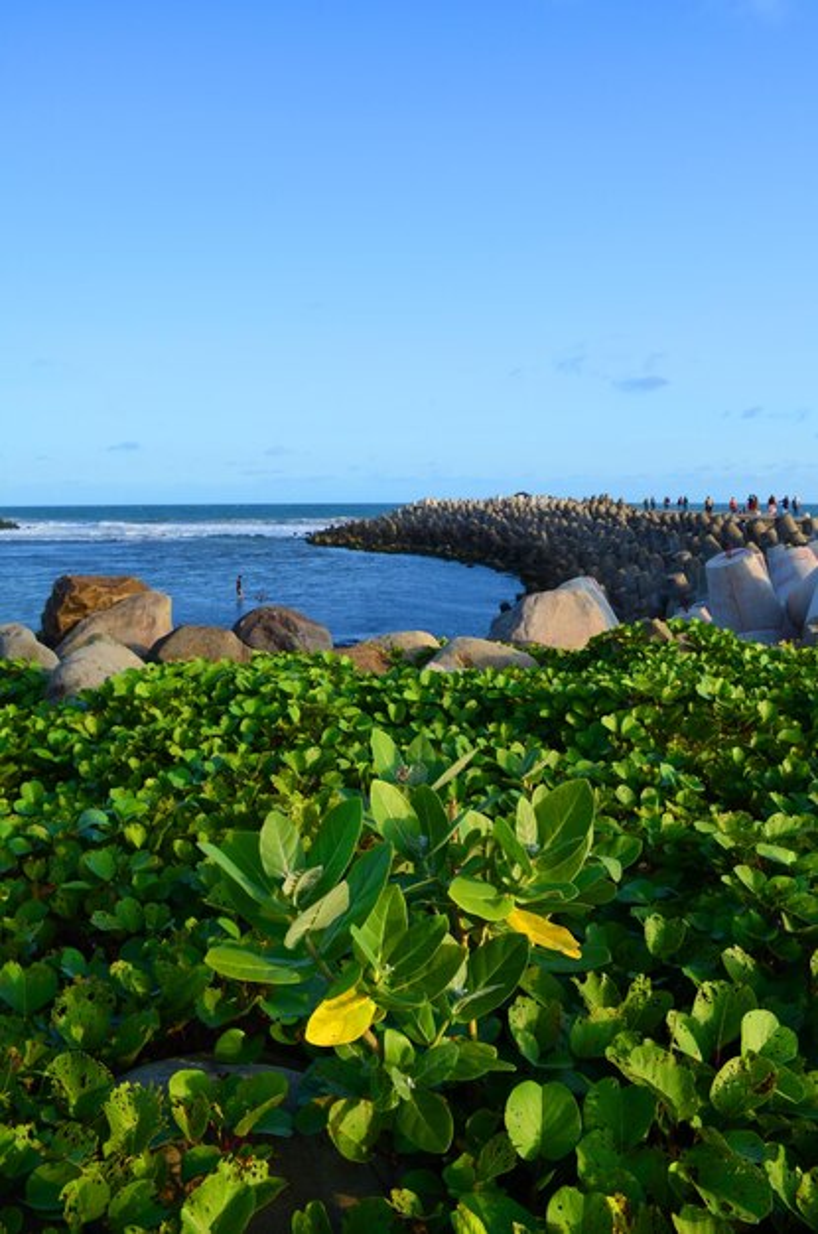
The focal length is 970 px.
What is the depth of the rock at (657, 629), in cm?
757.8
